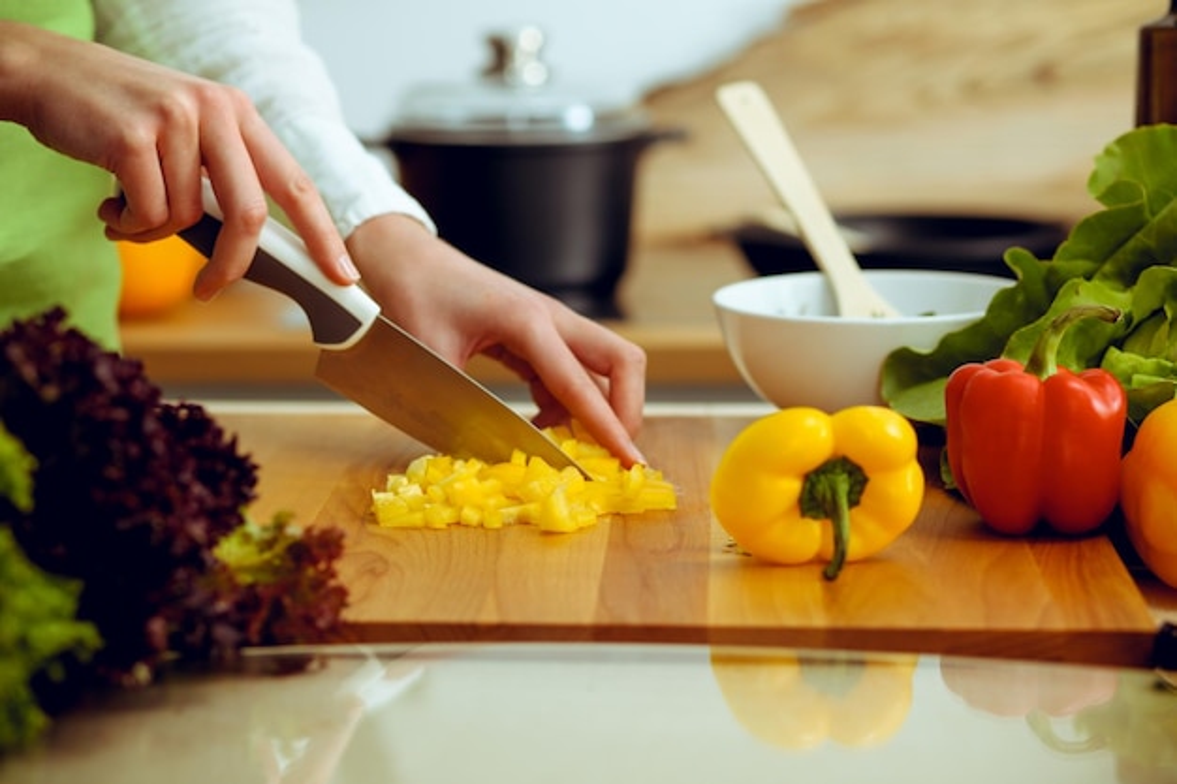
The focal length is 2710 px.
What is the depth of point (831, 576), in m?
1.522
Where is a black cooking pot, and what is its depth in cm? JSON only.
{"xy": [529, 175], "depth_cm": 238.1}
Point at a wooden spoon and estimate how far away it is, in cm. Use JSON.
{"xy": [800, 198], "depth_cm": 191.4}
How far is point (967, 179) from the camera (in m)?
2.800
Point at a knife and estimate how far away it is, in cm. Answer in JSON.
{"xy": [382, 358], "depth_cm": 167.4}
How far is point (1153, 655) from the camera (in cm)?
145.3
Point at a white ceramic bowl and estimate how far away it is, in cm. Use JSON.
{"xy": [837, 344], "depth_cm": 176.9}
